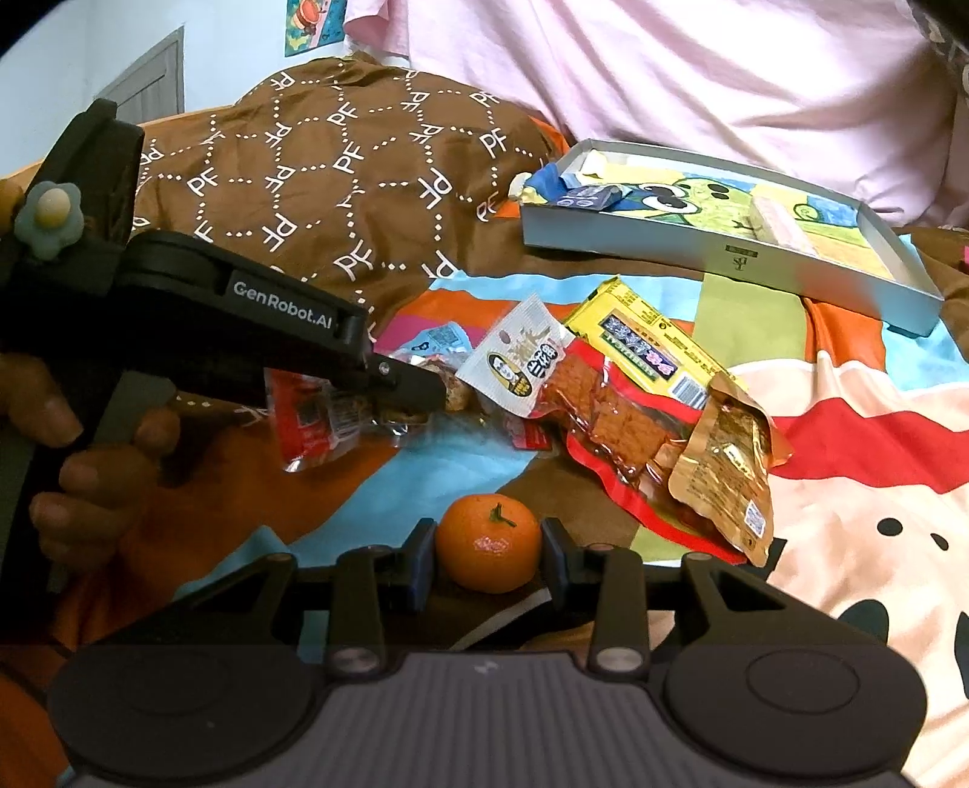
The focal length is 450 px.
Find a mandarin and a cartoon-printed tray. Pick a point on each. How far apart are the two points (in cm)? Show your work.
Mandarin: pixel (489, 537), depth ≈ 12.1 cm
Cartoon-printed tray: pixel (694, 200), depth ≈ 38.6 cm
Offset in the image plane ≈ 33.3 cm
Depth offset = 38.6 − 12.1 = 26.5 cm
Straight-line distance = √(offset in the image plane² + depth offset²) = √(33.3² + 26.5²) = 42.6 cm
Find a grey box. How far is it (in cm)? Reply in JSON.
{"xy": [779, 263], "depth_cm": 25.0}
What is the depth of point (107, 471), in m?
0.095
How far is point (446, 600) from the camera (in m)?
0.144
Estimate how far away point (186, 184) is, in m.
0.304
